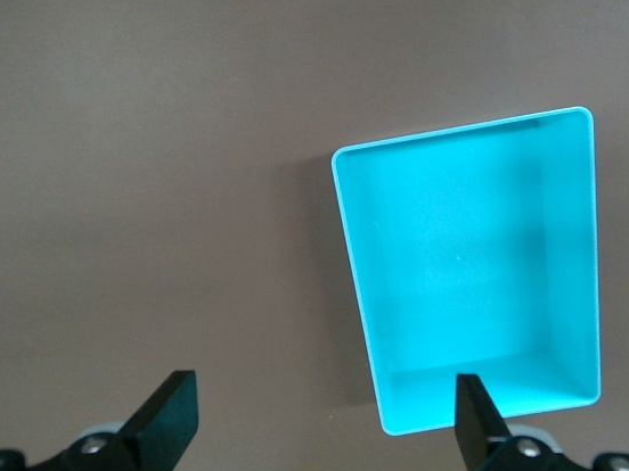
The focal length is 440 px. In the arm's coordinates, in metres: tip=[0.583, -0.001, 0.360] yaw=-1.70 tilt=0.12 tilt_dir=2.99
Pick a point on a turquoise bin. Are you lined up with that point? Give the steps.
Turquoise bin: at (468, 222)
Spot straight below the gripper: (345, 221)
Offset right in the picture ≈ 0.143 m
Offset up in the picture ≈ -0.027 m
Picture right, in the arm's axes = (cos(yaw), sin(yaw)) = (cos(-1.70), sin(-1.70)) = (-0.129, -0.992)
Picture up, in the arm's axes = (-sin(yaw), cos(yaw)) = (0.992, -0.129)
Move = offset right × picture right + offset up × picture up = 0.143 × (-0.129, -0.992) + (-0.027) × (0.992, -0.129) = (-0.045, -0.138) m
Target = tip + move = (0.583, -0.001) + (-0.045, -0.138) = (0.538, -0.139) m
Distance to move = √((-0.045)² + (-0.138)²) = 0.145 m
Lined up (within 0.02 m)? 0.145 ≥ 0.02, so no
